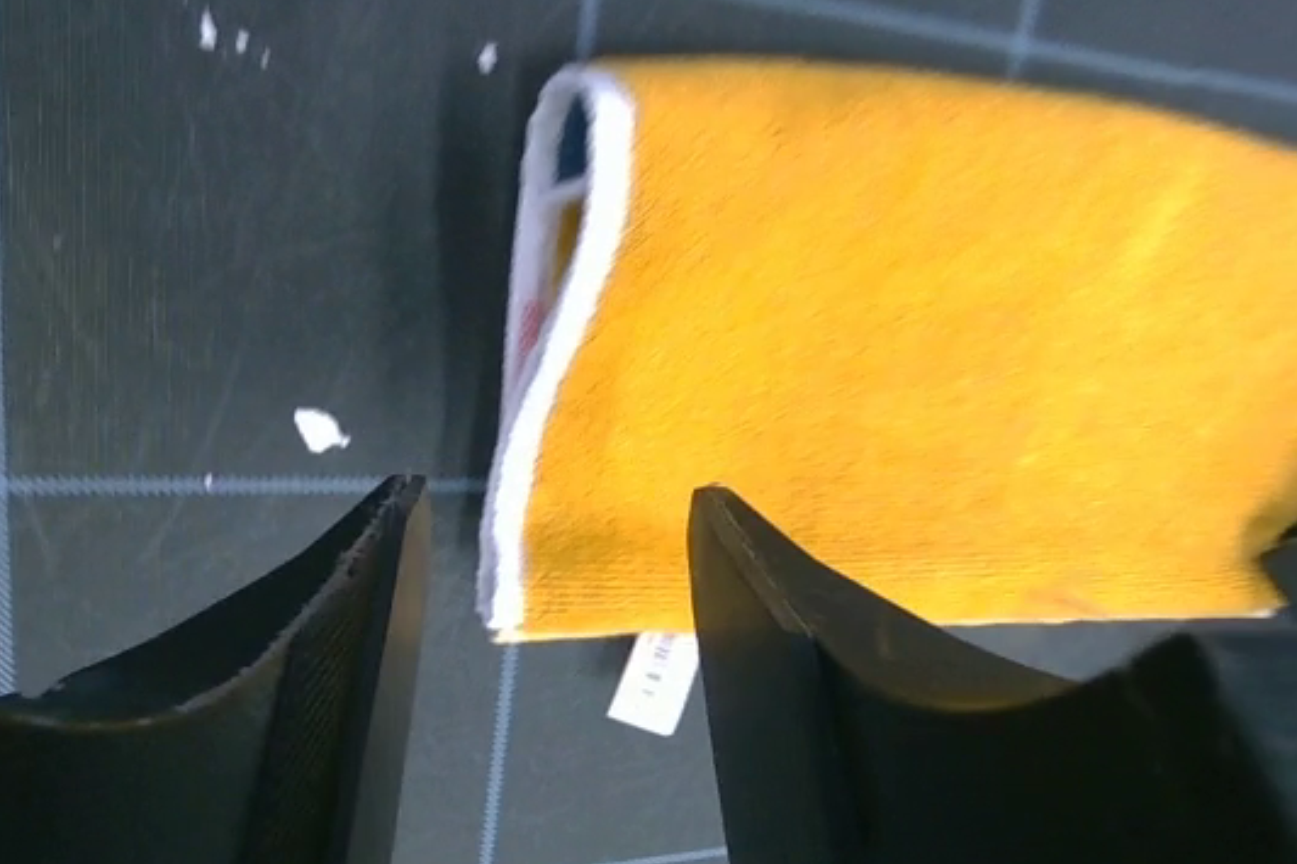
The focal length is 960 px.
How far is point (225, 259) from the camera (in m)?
0.179
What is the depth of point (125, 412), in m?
0.181
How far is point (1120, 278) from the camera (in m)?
0.222
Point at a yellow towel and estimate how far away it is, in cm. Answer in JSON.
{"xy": [1011, 341], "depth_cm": 21.9}
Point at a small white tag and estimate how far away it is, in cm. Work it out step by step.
Position in the image: (660, 670)
Edge pixels: (626, 668), (690, 691)
Apparent span = √((690 - 626)² + (691 - 668)²) = 68 px
True span ≈ 1.6 cm
Distance from the camera = focal length × true span / apparent span = 960 × 1.6 / 68 = 22.6 cm
